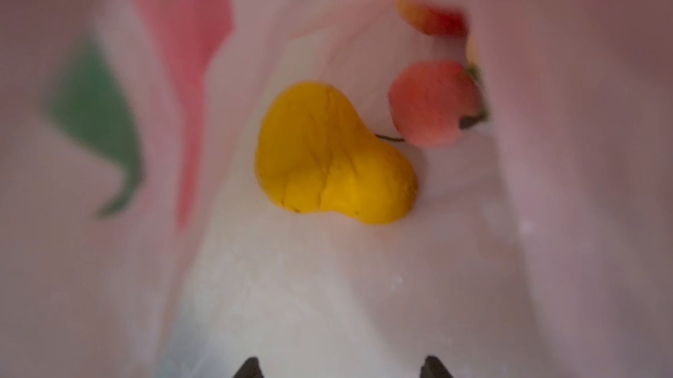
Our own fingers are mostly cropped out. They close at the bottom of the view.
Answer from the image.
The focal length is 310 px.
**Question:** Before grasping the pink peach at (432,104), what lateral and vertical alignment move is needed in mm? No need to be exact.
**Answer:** right: 44 mm; up: 59 mm

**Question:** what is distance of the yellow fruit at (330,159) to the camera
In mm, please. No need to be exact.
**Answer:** 148 mm

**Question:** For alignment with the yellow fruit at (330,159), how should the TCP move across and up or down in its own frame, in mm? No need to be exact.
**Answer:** left: 3 mm; up: 36 mm

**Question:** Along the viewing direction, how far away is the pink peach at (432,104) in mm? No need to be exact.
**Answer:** 142 mm

